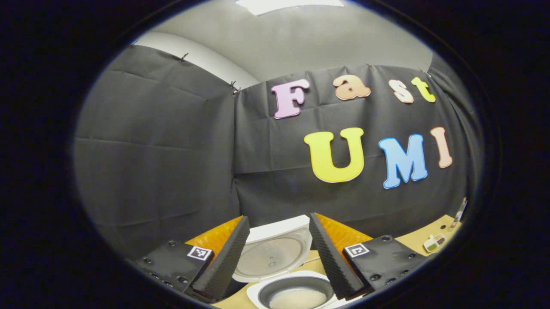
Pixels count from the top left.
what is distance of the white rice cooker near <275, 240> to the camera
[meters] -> roughly 0.250m
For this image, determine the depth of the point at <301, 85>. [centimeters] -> roughly 89.1cm
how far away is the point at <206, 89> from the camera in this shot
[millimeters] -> roughly 844mm
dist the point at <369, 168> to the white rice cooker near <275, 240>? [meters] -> roughly 0.657m
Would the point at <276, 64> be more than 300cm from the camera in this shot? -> no
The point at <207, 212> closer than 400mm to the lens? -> no
